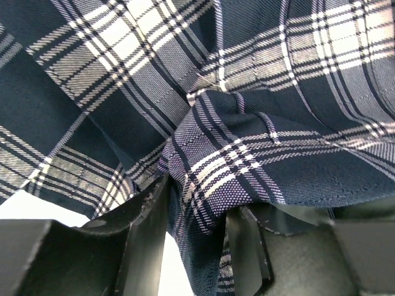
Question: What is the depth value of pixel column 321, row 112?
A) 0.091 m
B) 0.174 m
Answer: B

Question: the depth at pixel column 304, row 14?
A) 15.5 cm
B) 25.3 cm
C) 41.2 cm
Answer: A

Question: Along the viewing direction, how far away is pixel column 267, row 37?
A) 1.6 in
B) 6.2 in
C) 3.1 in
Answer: B

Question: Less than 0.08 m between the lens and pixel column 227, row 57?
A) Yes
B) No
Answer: B

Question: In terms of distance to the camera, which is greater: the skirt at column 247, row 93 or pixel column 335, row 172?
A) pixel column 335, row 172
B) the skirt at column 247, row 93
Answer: B

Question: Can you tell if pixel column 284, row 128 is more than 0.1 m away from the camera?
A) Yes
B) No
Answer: A

